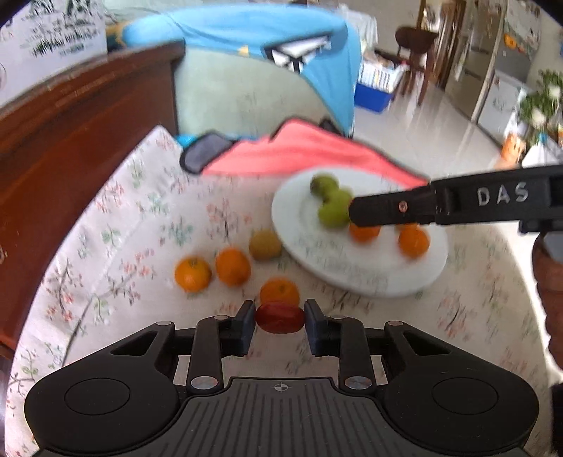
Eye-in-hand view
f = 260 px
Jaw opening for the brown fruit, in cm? 2.9
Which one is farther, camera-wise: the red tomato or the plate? plate
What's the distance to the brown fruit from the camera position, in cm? 23.4
